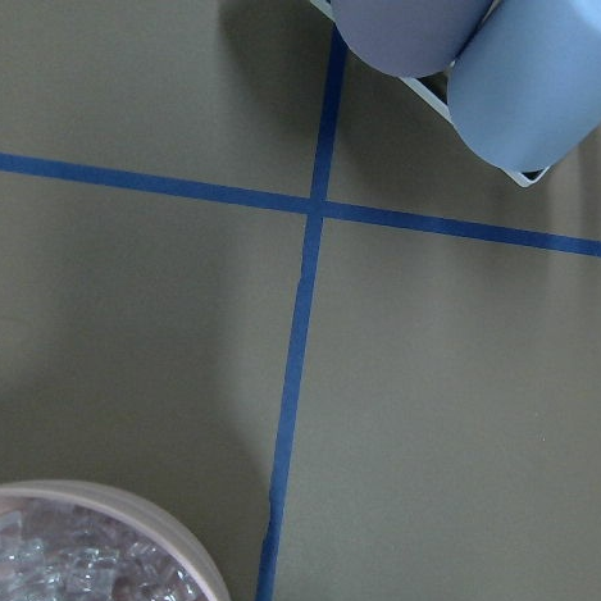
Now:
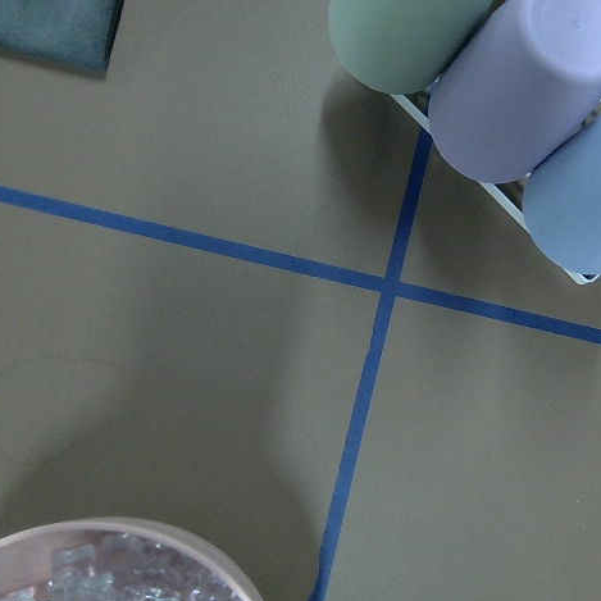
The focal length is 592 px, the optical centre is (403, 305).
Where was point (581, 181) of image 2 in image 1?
[501, 59]
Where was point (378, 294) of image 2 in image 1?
[305, 216]
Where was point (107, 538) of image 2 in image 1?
[34, 504]
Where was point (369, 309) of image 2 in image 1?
[296, 234]
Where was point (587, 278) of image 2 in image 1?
[529, 178]
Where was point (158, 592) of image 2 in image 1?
[94, 552]
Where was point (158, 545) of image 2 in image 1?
[88, 507]
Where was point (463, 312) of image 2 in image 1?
[399, 228]
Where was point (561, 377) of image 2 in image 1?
[510, 289]
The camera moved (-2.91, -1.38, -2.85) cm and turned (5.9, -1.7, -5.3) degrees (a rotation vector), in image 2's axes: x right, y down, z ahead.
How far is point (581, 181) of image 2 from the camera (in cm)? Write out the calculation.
In image 1: (501, 59)
Lens distortion: small
Corrected for the turn = (501, 59) rotated by (-5.9, 1.7, 5.3) degrees = (534, 137)
Disparity in x = 534 − 581 = -47 px
Pixels from centre = 534 − 403 = 131 px
Depth = (focal length × move right − pixels from centre × move ahead) / disparity = (592 × (-2.91) − 131 × (-2.85)) / (-47) = (-1722.72 − (-373.35)) / (-47) = -1349.37 / (-47) = 28.7 cm
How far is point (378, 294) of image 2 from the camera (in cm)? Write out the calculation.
In image 1: (305, 216)
Lens distortion: small
Corrected for the turn = (305, 216) rotated by (-5.9, 1.7, 5.3) degrees = (330, 270)
Disparity in x = 330 − 378 = -48 px
Pixels from centre = 330 − 403 = -73 px
Depth = (focal length × move right − pixels from centre × move ahead) / disparity = (592 × (-2.91) − (-73) × (-2.85)) / (-48) = (-1722.72 − 208.05) / (-48) = -1930.77 / (-48) = 40.2 cm
